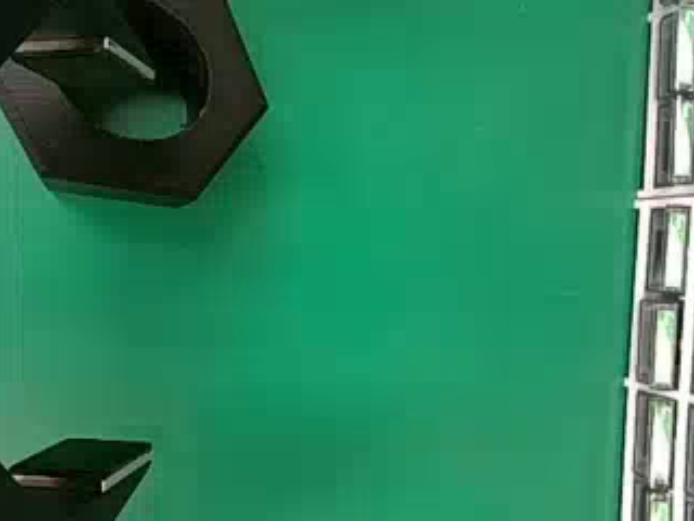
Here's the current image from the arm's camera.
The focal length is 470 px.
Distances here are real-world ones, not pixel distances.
the spot at pixel (634, 207) → the spot at pixel (465, 92) length	19.5cm
the spot at pixel (510, 172) / the spot at pixel (441, 354) distance	15.2cm
the spot at pixel (510, 172) range from camera	35.9cm
measured distance the spot at pixel (504, 378) to the spot at pixel (426, 181)	16.5cm
the spot at pixel (658, 153) range from camera	38.8cm
camera depth of the spot at pixel (634, 207)	40.2cm
depth reading for the spot at pixel (465, 92)	34.7cm
